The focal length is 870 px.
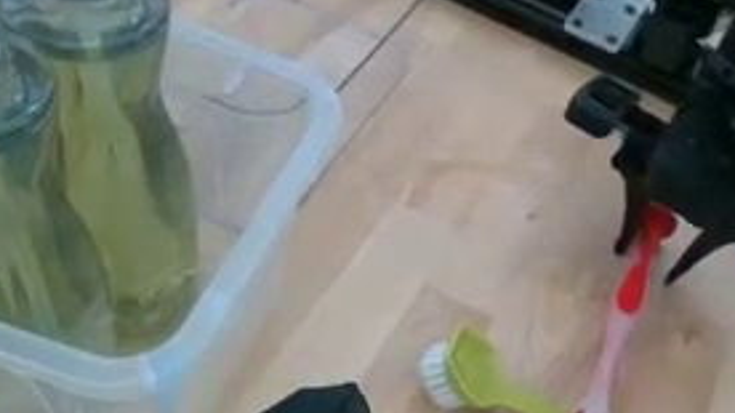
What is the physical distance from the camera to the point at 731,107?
1.505 ft

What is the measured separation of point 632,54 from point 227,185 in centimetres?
37.6

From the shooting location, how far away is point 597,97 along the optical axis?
1.708 ft

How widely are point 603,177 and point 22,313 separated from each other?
15.93 inches

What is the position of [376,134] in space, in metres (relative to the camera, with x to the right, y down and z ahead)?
(0.008, -0.051, 0.620)

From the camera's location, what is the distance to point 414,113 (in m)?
0.639

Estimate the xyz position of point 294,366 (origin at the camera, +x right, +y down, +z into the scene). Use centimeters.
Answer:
(-3.9, 8.9, 48.3)

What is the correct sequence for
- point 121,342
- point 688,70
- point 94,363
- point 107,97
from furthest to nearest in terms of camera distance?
1. point 688,70
2. point 121,342
3. point 107,97
4. point 94,363

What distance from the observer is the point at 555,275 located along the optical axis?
55.1 centimetres

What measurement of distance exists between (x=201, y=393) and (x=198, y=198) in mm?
114

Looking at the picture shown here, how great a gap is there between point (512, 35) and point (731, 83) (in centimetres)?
29.3

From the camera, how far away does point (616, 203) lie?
60.2 centimetres

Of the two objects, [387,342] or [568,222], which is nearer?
[387,342]

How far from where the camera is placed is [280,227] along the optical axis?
36.3 centimetres

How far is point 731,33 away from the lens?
440 millimetres

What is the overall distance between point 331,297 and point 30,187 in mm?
212

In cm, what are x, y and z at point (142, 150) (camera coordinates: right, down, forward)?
(-9.8, -2.4, 39.9)

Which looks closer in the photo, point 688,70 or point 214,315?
point 214,315

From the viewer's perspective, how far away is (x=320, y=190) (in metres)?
0.577

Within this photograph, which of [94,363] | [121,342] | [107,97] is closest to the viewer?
[94,363]

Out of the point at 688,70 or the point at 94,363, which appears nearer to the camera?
the point at 94,363

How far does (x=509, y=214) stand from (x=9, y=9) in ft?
1.121

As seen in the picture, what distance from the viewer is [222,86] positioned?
45.1 cm
